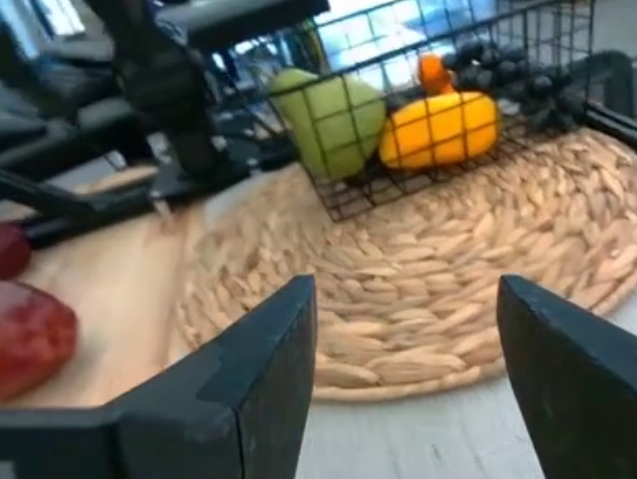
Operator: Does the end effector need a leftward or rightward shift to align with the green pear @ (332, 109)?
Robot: left
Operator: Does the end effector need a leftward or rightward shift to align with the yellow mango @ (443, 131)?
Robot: right
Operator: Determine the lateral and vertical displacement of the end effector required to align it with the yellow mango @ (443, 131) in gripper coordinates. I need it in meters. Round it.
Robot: right 0.05, down 0.04
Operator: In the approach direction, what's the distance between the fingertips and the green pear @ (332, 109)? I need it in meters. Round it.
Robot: 0.29
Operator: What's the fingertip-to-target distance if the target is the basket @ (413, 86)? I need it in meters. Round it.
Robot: 0.43
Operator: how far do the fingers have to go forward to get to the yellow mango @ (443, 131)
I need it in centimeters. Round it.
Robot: 33
